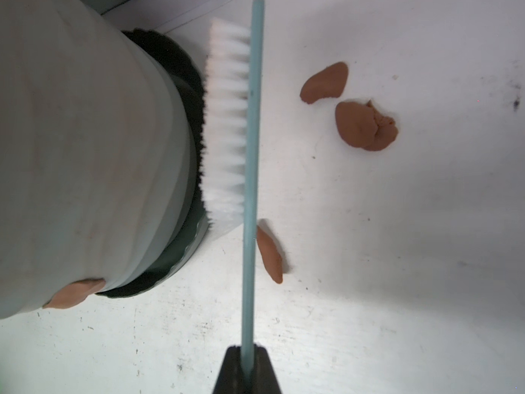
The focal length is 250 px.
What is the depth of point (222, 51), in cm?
9.1
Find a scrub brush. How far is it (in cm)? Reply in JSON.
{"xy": [230, 155], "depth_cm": 9.0}
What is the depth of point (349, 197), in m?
0.165
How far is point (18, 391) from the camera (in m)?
0.324
